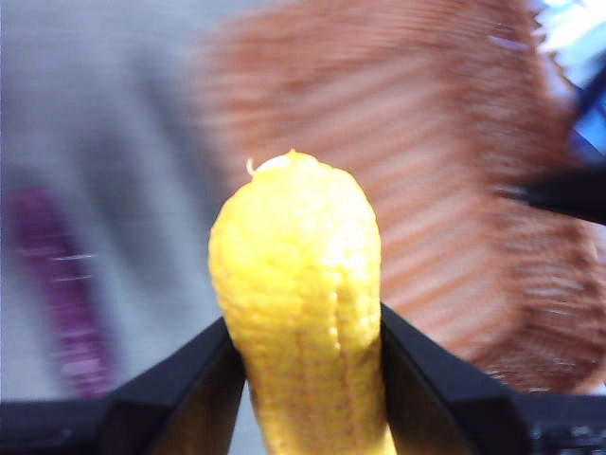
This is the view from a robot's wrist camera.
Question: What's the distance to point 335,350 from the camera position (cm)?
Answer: 9.4 cm

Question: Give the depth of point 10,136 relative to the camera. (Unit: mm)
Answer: 283 mm

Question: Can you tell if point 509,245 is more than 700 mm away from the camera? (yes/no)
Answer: no

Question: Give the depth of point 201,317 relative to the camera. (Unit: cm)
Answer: 31.9 cm

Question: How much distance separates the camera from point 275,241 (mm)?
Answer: 89 mm

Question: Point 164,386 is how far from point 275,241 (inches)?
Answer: 1.3 in

